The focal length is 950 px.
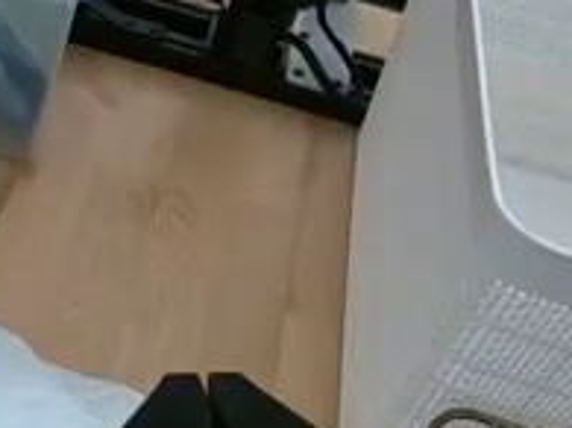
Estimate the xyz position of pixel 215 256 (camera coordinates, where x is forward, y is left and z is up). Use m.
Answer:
(0.627, 0.048, -0.028)

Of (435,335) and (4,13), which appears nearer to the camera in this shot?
(435,335)

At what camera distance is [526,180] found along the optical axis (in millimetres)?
778

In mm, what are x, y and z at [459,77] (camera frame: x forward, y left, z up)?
(476, -79, 64)

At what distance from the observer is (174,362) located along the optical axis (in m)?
0.55

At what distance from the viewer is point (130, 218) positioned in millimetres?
627

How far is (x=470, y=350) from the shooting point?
1.349ft

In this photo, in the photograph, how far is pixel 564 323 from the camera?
39.2cm

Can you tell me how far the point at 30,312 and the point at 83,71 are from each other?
250 mm

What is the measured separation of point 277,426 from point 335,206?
61.5 cm

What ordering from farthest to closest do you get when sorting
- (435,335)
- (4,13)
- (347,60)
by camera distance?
(347,60)
(4,13)
(435,335)

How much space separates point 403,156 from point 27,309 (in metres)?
0.23

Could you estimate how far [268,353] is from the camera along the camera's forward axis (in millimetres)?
580

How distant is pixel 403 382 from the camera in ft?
1.47

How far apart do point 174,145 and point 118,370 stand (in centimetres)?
21.6

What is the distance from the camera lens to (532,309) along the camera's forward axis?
389mm

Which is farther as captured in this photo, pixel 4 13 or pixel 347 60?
pixel 347 60

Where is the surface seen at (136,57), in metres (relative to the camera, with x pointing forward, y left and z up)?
(0.755, 0.121, 0.125)

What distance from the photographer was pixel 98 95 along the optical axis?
2.338 feet

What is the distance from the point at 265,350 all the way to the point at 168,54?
0.927 ft

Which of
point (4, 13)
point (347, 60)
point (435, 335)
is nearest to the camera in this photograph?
point (435, 335)

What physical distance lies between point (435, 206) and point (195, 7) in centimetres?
41.0
